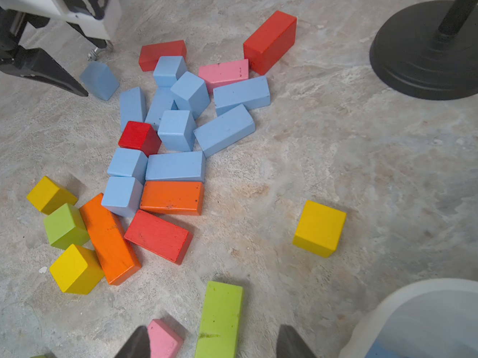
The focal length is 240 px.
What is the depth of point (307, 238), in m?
0.186
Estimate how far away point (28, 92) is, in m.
0.395
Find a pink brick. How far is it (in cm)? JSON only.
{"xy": [164, 350], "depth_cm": 19.3}
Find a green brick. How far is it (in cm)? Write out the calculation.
Pixel: (220, 328)
Edge pixels: (200, 326), (238, 332)
Size in the image = √((238 - 200)² + (332 - 326)²) = 38 px
Actual size ≈ 3.0 cm
Depth = focal length × actual size / size in the image = 240 × 3.0 / 38 = 18.9 cm
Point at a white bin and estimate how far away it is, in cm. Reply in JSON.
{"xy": [439, 287], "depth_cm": 12.7}
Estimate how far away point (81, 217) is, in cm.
25.8
